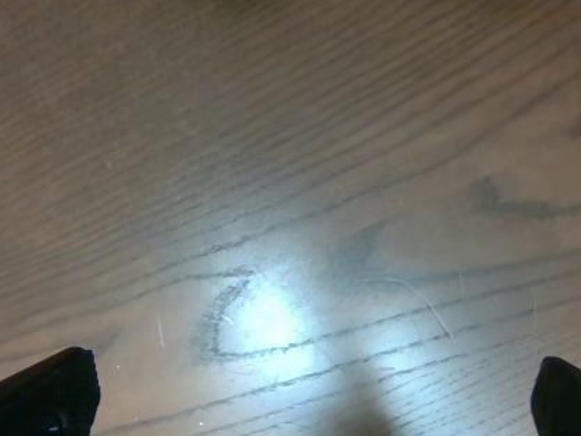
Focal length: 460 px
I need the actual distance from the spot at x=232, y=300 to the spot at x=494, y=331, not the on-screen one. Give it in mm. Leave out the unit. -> 145
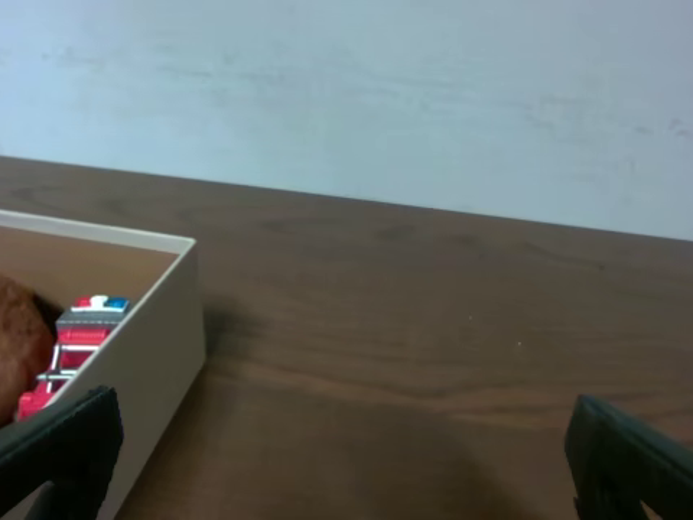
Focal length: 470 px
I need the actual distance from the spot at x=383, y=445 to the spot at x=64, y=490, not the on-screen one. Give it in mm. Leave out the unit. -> 237
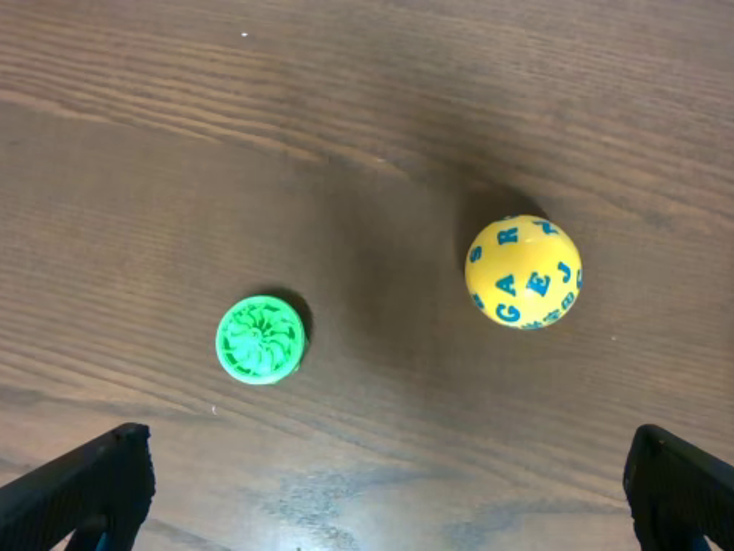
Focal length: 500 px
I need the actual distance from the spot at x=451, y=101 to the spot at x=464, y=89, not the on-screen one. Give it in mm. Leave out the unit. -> 14
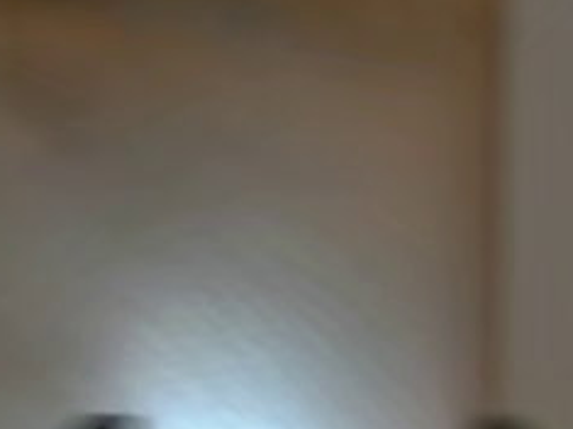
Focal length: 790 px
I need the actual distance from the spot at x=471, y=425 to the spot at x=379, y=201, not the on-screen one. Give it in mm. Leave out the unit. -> 67
